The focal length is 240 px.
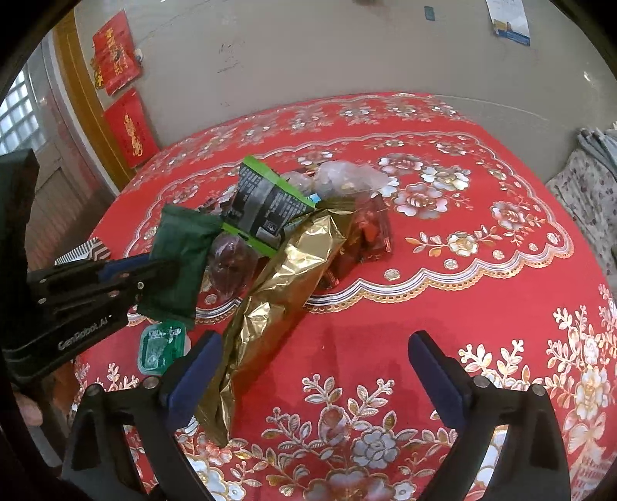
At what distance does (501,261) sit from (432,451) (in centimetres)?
16.0

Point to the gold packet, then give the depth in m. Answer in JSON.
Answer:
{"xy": [278, 305], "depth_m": 0.143}

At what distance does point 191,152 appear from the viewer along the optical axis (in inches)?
17.67

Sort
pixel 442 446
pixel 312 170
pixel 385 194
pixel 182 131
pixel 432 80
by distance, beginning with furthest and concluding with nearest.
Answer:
1. pixel 182 131
2. pixel 432 80
3. pixel 312 170
4. pixel 385 194
5. pixel 442 446

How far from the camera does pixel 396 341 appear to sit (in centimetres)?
14.3

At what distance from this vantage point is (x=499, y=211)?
0.623 feet

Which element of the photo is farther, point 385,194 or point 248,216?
point 385,194

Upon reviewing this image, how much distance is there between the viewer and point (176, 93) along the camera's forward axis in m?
0.460

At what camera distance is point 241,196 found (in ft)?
0.493

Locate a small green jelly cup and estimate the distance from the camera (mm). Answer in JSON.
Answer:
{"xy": [160, 349], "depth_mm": 145}

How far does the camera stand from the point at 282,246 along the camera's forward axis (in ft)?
0.512

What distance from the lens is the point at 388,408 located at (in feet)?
0.387

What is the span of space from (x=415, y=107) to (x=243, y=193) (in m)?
0.474

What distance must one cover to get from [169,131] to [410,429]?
0.850 metres

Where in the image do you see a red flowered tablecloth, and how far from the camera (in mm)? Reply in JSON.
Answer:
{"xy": [463, 308], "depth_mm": 145}

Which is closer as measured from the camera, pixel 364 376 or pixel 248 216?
pixel 364 376

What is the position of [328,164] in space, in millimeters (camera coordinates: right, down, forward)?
(14, -96, 213)

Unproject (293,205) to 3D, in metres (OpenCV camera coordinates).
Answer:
(-0.015, -0.042, 0.162)

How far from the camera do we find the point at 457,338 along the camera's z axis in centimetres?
13.4

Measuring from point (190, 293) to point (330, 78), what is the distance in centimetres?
61.6
